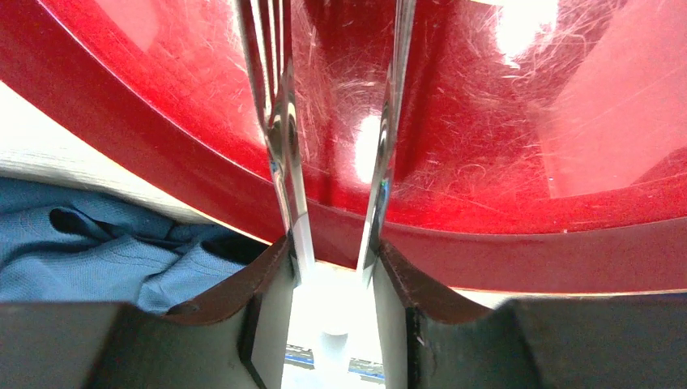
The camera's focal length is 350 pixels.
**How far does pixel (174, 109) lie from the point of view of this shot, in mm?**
134

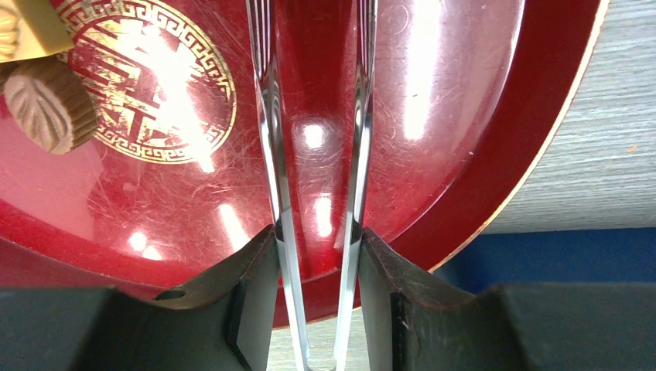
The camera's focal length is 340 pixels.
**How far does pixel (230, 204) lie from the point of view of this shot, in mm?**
172

